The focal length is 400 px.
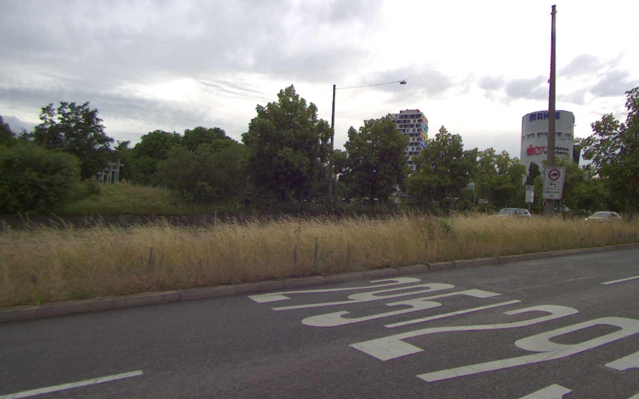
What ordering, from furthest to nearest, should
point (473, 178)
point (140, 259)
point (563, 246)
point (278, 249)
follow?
point (473, 178) → point (563, 246) → point (278, 249) → point (140, 259)

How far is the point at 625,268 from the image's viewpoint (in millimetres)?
9962

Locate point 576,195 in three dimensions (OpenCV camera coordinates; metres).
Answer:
(40.64, -0.61, 62.77)

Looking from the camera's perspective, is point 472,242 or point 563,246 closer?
point 472,242

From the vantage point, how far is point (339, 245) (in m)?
10.3

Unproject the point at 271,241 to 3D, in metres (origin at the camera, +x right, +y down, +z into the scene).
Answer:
(-1.14, 0.96, 9.57)

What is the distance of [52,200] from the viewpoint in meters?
24.8

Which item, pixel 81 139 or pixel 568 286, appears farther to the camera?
pixel 81 139

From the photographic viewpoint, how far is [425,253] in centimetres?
1098

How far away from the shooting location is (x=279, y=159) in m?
31.5

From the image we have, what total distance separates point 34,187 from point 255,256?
2163 cm

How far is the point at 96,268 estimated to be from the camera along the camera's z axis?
7.39 meters

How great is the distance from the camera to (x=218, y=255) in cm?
876

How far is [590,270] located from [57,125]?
6202 cm

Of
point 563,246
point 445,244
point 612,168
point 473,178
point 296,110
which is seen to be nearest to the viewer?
point 445,244

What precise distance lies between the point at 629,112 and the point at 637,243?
10.1 metres

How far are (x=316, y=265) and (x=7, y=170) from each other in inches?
931

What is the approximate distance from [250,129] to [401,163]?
50.4ft

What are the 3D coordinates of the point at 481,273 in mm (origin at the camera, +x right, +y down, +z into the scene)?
(3798, 1666, 9328)

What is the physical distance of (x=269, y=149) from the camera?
32.3m

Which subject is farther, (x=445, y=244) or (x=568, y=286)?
(x=445, y=244)

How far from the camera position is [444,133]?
45.3 meters

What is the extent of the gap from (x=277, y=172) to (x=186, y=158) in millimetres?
10879
